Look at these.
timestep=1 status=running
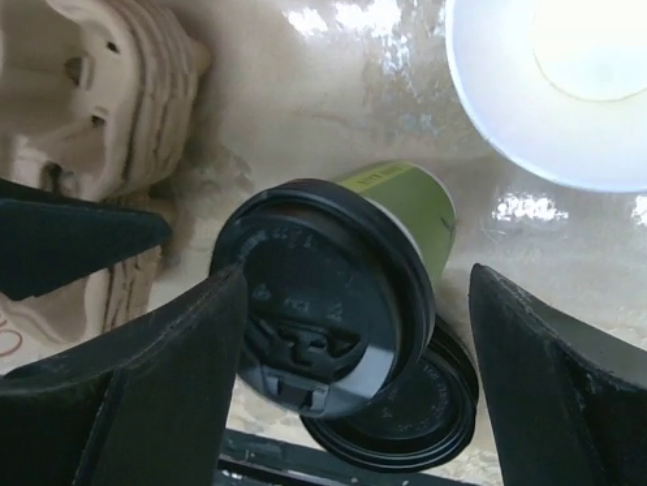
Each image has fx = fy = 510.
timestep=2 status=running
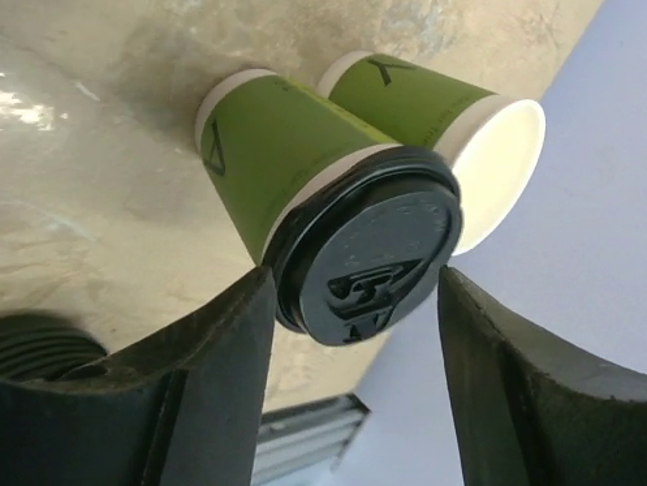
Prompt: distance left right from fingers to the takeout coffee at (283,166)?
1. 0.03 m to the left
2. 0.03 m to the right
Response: 1

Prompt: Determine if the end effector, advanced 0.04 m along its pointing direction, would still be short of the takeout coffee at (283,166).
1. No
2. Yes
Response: 2

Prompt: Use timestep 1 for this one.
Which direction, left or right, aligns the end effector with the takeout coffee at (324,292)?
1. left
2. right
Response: 1

